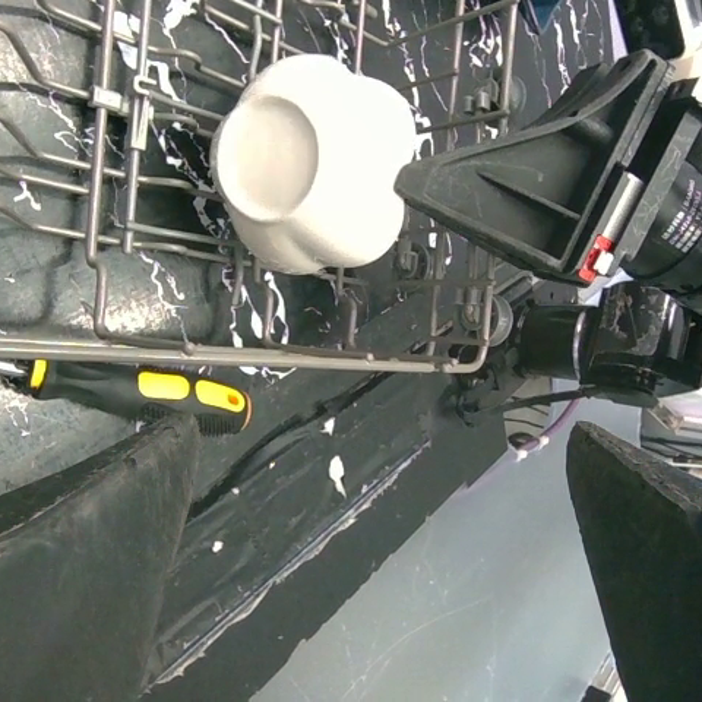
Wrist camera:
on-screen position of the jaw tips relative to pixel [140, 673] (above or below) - above
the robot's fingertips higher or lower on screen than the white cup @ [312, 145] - lower
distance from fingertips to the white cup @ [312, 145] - 146 mm
